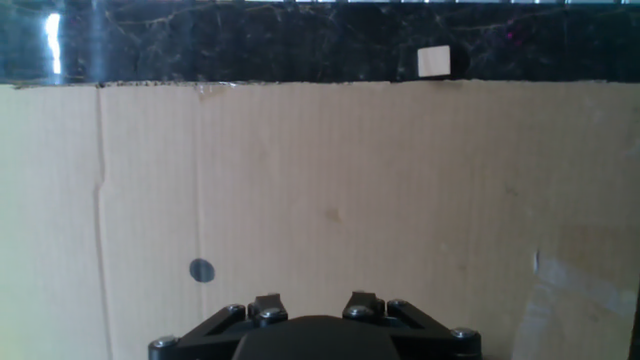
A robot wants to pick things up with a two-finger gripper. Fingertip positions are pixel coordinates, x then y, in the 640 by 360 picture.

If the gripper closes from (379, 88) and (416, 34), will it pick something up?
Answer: No

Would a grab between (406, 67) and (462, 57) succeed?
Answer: Yes

